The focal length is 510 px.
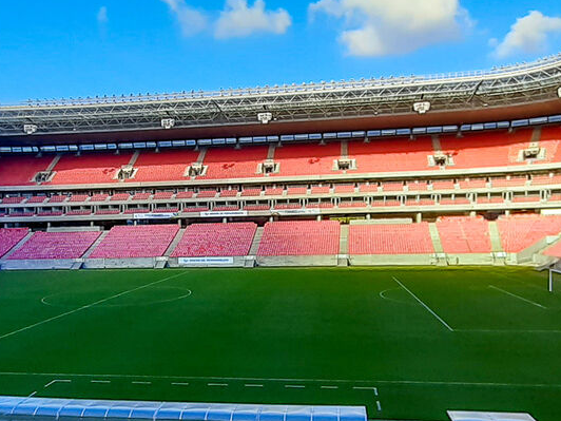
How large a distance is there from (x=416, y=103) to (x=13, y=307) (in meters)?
37.4

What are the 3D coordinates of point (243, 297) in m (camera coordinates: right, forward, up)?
(-2.21, 30.96, -5.29)

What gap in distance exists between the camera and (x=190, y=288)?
3508 cm

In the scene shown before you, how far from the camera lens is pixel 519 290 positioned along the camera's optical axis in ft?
99.2

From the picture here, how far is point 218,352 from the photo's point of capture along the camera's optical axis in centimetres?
1866

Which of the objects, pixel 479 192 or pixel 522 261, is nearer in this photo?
pixel 522 261

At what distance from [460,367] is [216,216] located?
1697 inches

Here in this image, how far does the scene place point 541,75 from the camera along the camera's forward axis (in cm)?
4290

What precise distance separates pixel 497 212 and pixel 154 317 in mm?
39961

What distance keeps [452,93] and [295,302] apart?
28153mm

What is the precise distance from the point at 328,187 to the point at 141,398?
44586 millimetres

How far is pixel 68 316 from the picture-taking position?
86.6ft

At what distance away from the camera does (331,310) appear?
85.5 feet

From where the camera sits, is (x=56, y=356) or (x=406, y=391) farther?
(x=56, y=356)

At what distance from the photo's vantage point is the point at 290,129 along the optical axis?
197ft

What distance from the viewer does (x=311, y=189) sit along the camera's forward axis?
56766mm

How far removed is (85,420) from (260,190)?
47646 mm

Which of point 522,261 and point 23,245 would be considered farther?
point 23,245

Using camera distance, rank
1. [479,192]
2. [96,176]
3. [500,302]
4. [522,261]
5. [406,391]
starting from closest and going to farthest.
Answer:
[406,391]
[500,302]
[522,261]
[479,192]
[96,176]

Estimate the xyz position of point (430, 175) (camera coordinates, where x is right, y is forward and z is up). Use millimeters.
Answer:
(16132, 54631, 3622)

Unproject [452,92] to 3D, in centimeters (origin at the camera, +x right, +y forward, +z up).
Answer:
(1564, 4652, 1057)

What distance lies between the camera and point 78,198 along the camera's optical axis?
2353 inches

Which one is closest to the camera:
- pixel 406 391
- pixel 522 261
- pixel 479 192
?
pixel 406 391
